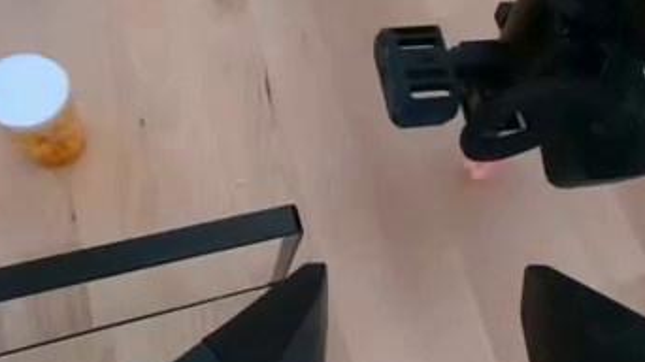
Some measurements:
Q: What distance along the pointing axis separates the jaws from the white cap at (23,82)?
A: 23.7 cm
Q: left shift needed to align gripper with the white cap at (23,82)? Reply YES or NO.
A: YES
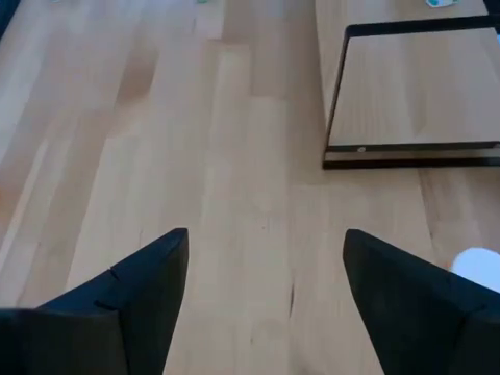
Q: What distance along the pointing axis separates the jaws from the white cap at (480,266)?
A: 12.4 cm
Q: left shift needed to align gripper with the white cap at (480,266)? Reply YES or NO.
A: NO
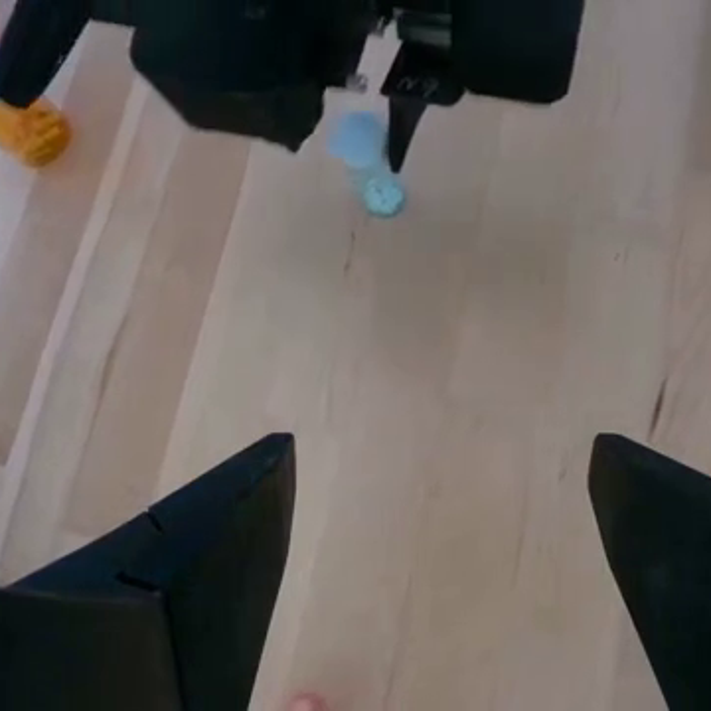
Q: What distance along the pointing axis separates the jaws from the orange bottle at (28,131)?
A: 31.0 cm
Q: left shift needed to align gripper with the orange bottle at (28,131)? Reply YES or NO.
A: YES
